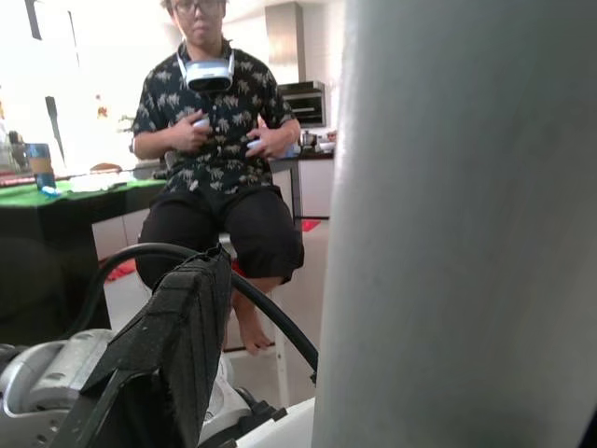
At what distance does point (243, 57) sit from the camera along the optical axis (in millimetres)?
1258

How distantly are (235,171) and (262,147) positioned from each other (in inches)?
4.96

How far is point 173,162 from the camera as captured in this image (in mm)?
1287

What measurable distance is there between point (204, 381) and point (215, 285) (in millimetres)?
22

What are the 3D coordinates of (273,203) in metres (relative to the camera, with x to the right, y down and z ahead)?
(-0.077, -0.056, 1.158)

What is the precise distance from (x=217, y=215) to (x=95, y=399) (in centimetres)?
111.4

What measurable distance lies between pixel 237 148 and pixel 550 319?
1.263m

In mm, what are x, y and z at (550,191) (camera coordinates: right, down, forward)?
(35, -4, 52)

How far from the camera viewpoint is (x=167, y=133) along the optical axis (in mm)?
1245

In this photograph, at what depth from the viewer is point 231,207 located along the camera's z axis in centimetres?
114.6

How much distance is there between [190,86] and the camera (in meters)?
1.193

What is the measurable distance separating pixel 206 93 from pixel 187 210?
41.4cm

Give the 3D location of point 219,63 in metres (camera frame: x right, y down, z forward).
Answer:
(-0.246, -0.489, 1.169)

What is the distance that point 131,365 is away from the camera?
64mm

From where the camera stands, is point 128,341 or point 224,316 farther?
point 224,316

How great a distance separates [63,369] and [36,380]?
13 mm

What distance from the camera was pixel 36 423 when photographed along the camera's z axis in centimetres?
17.4

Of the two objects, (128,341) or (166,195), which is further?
(166,195)

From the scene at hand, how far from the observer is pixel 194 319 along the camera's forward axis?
78mm

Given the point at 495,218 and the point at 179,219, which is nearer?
the point at 495,218

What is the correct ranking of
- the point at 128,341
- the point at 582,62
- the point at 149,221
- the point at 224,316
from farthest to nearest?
the point at 149,221 → the point at 224,316 → the point at 128,341 → the point at 582,62

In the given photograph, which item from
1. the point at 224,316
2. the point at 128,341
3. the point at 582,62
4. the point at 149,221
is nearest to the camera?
the point at 582,62

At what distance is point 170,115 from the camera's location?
126.0 centimetres
